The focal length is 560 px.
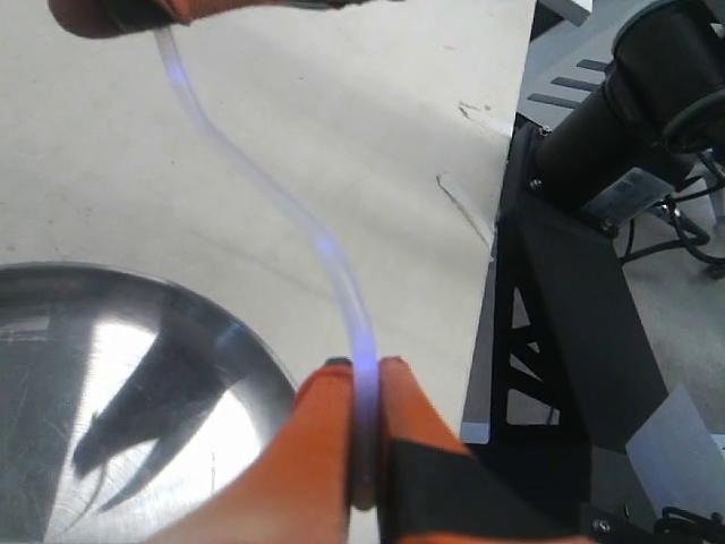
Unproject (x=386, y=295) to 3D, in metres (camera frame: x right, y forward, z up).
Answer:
(0.017, 0.351, -0.031)

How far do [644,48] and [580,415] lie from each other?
26.3 cm

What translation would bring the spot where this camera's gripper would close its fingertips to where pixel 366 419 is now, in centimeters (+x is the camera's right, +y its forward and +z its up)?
(-0.1, -1.8, 0.0)

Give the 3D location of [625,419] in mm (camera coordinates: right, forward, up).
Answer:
(203, 431, -133)

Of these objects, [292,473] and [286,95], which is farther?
[286,95]

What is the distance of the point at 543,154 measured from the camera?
41.9 cm

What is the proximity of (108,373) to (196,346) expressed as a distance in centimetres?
4.2

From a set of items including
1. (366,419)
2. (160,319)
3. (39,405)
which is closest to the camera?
(366,419)

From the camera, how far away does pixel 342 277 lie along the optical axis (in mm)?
346

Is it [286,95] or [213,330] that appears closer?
[213,330]

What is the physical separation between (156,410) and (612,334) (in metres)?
0.33

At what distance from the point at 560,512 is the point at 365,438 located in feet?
0.89

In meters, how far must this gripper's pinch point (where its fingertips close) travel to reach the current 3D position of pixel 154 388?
0.19

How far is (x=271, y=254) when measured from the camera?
33.4cm

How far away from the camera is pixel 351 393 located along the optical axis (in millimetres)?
98

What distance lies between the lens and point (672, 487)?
0.30 meters

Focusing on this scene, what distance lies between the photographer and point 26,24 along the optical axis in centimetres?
34.6

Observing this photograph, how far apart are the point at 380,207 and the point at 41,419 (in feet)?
0.75

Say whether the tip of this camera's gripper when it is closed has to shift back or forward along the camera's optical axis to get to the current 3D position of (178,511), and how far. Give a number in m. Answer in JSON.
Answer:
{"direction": "forward", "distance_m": 0.135}

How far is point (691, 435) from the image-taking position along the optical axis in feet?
0.96

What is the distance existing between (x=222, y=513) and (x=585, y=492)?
42.0 centimetres

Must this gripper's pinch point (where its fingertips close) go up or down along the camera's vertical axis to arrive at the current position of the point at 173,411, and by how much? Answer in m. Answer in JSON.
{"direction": "down", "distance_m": 0.049}

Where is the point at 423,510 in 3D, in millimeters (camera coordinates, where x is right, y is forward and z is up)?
(7, 65, -30)

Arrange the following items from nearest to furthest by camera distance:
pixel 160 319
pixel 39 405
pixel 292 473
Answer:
pixel 292 473, pixel 39 405, pixel 160 319

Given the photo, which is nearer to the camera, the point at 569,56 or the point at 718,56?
the point at 718,56

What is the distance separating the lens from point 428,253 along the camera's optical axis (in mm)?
380

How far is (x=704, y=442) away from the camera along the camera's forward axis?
0.28 meters
